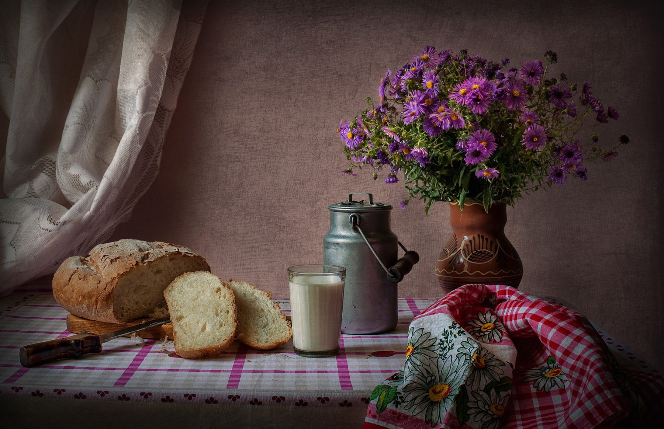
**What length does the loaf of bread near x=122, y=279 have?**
Around 211mm.

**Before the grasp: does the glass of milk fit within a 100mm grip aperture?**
Yes.

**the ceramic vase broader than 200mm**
No.

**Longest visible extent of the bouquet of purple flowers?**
Around 369mm.

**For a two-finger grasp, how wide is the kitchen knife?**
Around 26mm.

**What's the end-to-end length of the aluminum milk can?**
Around 188mm.

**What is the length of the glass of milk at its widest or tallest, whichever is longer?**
Around 114mm.

